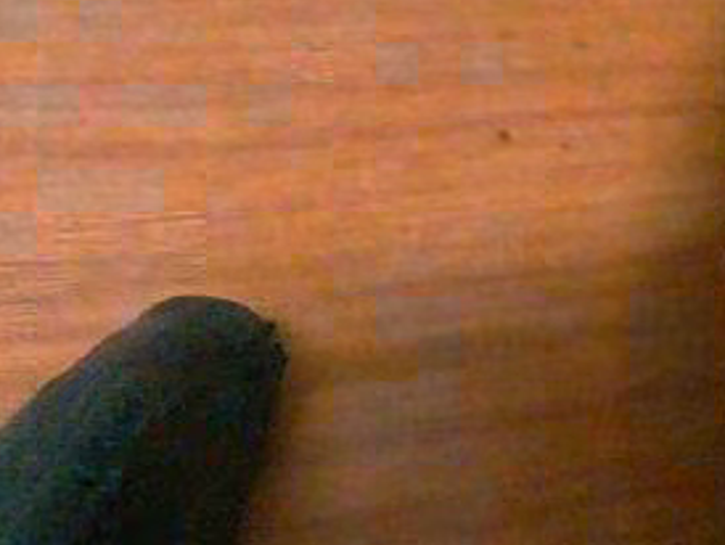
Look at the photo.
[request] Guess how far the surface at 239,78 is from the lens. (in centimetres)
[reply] 12.4 cm
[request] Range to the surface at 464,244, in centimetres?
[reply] 11.3 cm
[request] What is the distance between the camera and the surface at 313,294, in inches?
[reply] 4.3 in
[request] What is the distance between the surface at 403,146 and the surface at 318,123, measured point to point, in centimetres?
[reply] 1.0 cm
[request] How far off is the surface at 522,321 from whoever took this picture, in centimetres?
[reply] 10.9 cm
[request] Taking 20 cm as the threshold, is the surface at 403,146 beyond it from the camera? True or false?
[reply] false
